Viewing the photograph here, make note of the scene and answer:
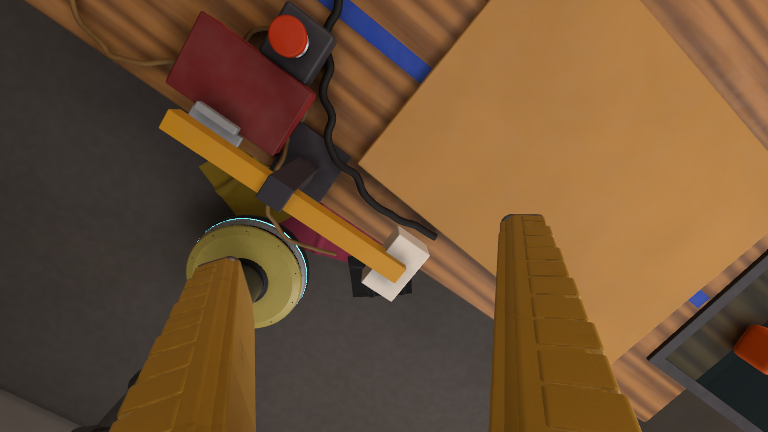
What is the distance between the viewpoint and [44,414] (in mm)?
1815

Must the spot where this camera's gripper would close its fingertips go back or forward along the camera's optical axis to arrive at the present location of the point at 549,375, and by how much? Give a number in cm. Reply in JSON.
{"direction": "back", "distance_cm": 10.0}

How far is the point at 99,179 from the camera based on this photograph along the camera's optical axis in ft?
4.864

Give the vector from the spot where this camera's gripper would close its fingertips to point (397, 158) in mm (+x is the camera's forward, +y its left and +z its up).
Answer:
(513, -32, 136)

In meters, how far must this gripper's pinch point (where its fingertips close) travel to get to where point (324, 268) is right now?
1.499

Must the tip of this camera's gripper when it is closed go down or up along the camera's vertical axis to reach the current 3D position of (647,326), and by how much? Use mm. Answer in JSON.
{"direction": "down", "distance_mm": 236}

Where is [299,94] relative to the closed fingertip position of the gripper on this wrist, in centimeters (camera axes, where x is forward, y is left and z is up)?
(44.1, 14.4, 23.7)

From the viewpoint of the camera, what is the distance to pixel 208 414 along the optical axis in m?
0.073

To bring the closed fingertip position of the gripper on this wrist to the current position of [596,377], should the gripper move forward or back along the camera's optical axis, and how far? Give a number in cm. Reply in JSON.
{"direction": "back", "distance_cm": 10.2}

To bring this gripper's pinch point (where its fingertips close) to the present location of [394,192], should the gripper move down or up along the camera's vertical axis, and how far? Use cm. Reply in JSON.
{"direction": "up", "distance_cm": 7.0}

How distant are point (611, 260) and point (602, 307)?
0.117m

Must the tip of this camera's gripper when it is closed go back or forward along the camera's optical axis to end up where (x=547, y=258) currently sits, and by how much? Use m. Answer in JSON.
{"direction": "back", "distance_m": 0.055}

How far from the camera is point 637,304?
78.6 cm

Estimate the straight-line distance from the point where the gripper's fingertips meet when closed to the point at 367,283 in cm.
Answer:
38.1

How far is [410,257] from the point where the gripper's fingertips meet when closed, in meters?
0.365

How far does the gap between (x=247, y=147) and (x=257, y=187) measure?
255mm

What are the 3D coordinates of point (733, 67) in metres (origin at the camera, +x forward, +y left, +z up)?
(0.661, -0.673, 0.286)

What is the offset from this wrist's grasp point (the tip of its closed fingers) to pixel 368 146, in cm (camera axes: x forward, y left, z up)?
(52.6, 2.6, 16.2)

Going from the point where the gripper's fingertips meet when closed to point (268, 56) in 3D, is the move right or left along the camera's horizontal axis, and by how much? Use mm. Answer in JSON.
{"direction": "left", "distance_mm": 197}

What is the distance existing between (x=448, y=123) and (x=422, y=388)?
63.44 inches
